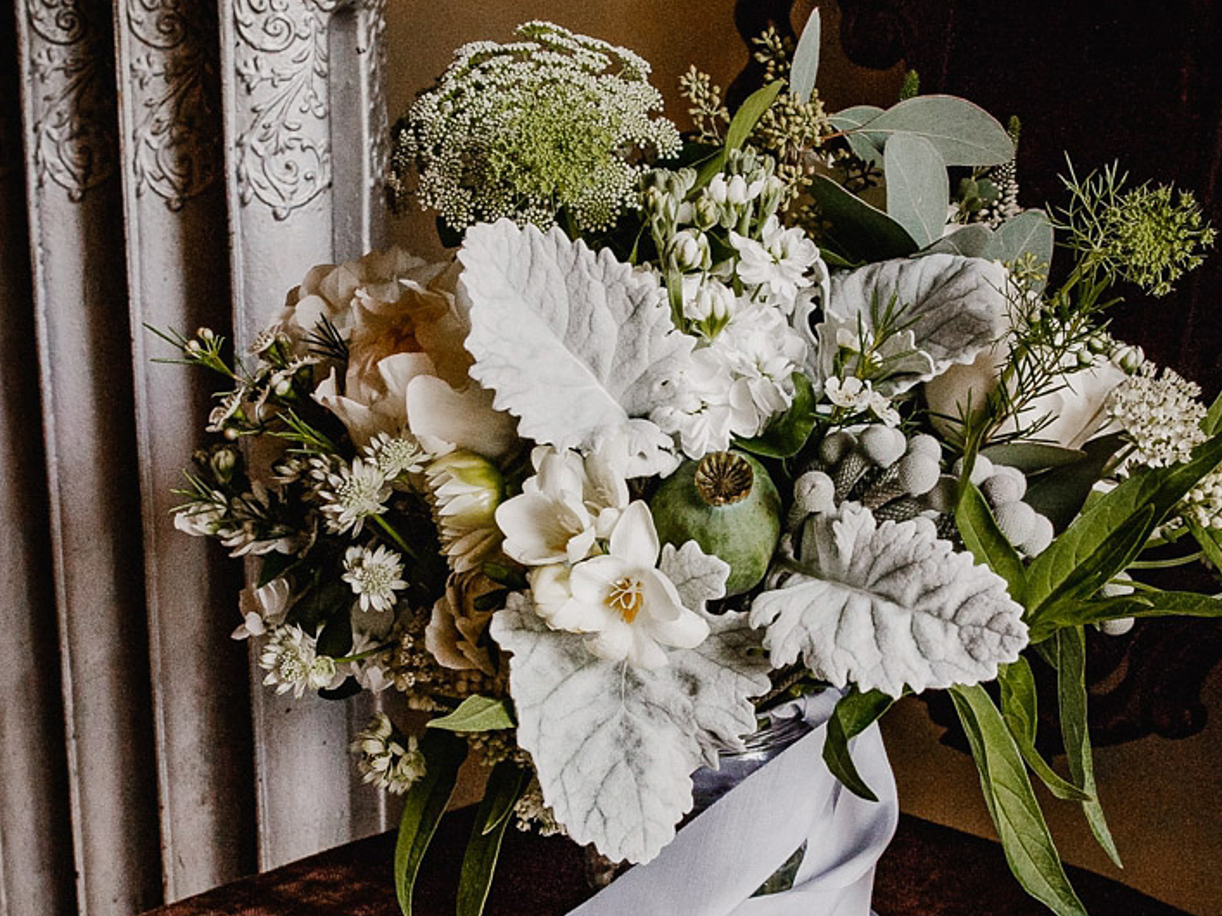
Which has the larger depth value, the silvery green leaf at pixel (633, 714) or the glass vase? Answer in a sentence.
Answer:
Of the silvery green leaf at pixel (633, 714) and the glass vase, the more distant from the viewpoint is the glass vase.
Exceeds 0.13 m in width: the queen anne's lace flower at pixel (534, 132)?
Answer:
no
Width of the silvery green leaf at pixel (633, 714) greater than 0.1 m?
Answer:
no
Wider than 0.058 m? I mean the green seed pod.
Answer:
no
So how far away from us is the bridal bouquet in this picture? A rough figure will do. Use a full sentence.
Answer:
The distance from the camera to the bridal bouquet comes out to 0.60 m.
